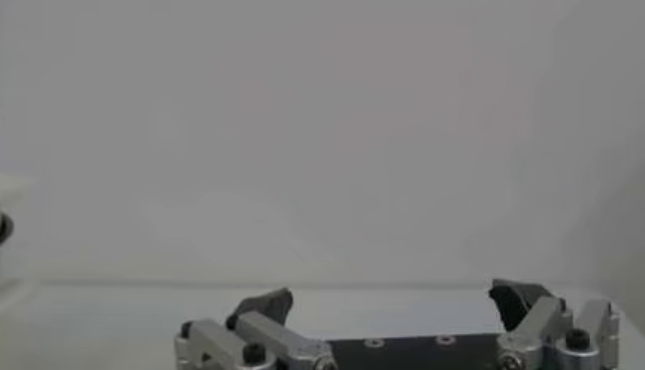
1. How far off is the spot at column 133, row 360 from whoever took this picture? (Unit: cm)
46.3 cm
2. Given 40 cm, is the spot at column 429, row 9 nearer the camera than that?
No
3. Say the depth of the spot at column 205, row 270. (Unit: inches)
23.5 in
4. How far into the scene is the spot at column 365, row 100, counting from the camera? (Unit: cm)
52.5 cm
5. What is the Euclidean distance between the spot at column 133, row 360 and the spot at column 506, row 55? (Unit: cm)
46.5 cm
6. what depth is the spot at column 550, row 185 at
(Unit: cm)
52.9 cm
